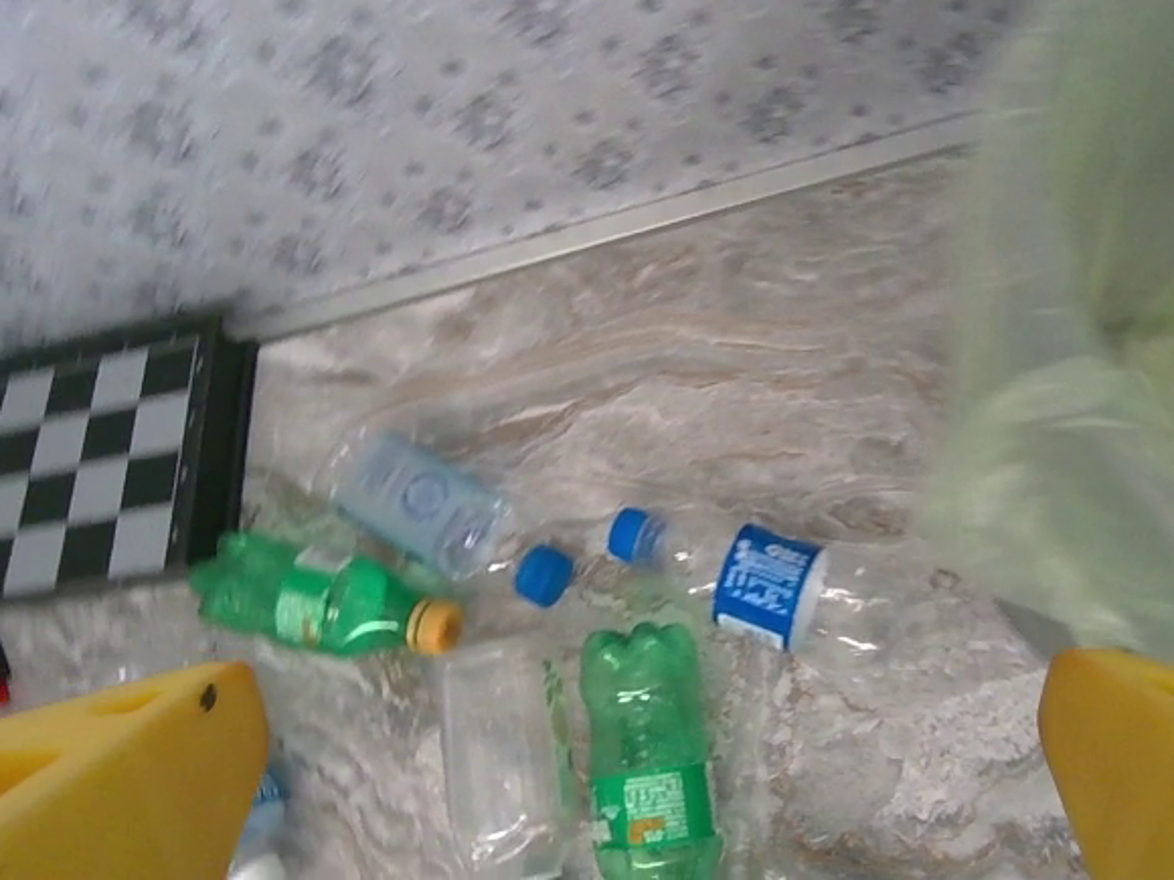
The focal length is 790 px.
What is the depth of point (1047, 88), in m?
0.189
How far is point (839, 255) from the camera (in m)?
0.507
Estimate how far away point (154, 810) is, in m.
0.075
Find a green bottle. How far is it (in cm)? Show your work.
Position in the image: (648, 763)
Edges: (589, 758), (706, 748)
Size in pixels = sqrt((706 - 589)**2 + (758 - 748)**2) = 117 px
Actual size ~ 5.7 cm
Distance from the camera = focal length * actual size / size in pixels = 790 * 5.7 / 117 = 38.5 cm
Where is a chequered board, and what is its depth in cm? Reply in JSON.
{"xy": [100, 433], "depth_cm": 53.7}
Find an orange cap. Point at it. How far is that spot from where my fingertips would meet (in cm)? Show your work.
Where the fingertips would meet: pixel (653, 694), depth ~ 9.3 cm
Orange cap: pixel (436, 618), depth ~ 43.1 cm
Forward = object depth - fingertip depth = 43.1 - 9.3 = 33.8 cm
Right of the fingertips ~ -11.5 cm
Down from the fingertips ~ 8.6 cm
Total distance = sqrt(forward**2 + right**2 + down**2) = sqrt(33.8**2 + (-11.5)**2 + 8.6**2) = 36.7 cm
